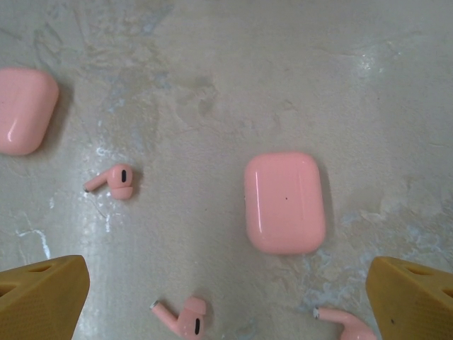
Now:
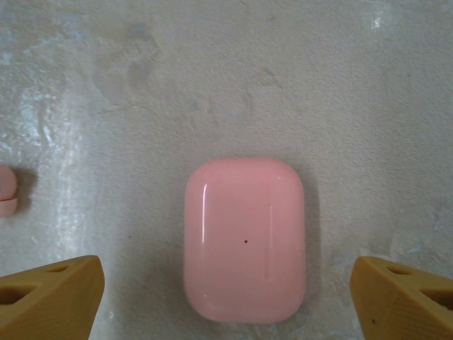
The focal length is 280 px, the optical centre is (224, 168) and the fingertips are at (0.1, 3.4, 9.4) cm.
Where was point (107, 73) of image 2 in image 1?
[185, 107]
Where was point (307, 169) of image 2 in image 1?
[319, 160]
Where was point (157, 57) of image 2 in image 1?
[216, 96]
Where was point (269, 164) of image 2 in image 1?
[296, 155]
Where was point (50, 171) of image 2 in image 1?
[151, 170]
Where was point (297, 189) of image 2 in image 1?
[315, 169]
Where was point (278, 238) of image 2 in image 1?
[306, 198]
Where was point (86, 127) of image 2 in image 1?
[173, 141]
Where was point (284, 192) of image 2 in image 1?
[306, 169]
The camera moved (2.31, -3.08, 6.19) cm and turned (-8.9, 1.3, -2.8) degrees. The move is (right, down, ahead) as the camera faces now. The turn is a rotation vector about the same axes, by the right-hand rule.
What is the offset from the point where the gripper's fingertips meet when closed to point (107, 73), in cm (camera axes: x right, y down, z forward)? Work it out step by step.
In image 1: (185, 107)
Lens distortion: small
Corrected for the turn = (185, 107) rotated by (8.9, -1.3, 2.8) degrees = (181, 57)
Disparity in x = 181 - 107 = 74 px
Pixels from centre = 181 - 224 = -43 px
Depth = (focal length * move right - pixels from centre * move ahead) / disparity = (280 * 2.31 - (-43) * 6.19) / 74 = (646.8 - (-266.17)) / 74 = 912.97 / 74 = 12.3 cm
Right of the camera = (x - centre x) * depth / focal length = (107 - 224) * 12.3 / 280 = -5.1 cm
Down from the camera = (y - centre y) * depth / focal length = (73 - 168) * 12.3 / 280 = -4.2 cm
From the fingertips = (right, down, depth) - fingertips = (-5.1, -4.2, 12.3) - (0.1, 3.4, 9.4) = (-5.2, -7.6, 2.9) cm
Would closing now pinch that exact spot? no
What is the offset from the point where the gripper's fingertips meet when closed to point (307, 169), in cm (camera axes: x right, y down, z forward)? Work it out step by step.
In image 1: (319, 160)
Lens distortion: small
Corrected for the turn = (319, 160) rotated by (8.9, -1.3, 2.8) degrees = (315, 121)
Disparity in y = 121 - 169 = -48 px
Pixels from centre = 121 - 168 = -47 px
Depth = (focal length * move down - pixels from centre * move ahead) / disparity = (280 * (-3.08) - (-47) * 6.19) / (-48) = (-862.4 - (-290.93)) / (-48) = -571.47 / (-48) = 11.9 cm
Right of the camera = (x - centre x) * depth / focal length = (307 - 224) * 11.9 / 280 = 3.5 cm
Down from the camera = (y - centre y) * depth / focal length = (169 - 168) * 11.9 / 280 = 0.0 cm
From the fingertips = (right, down, depth) - fingertips = (3.5, 0.0, 11.9) - (0.1, 3.4, 9.4) = (3.4, -3.4, 2.5) cm
Would closing now pinch that exact spot? no
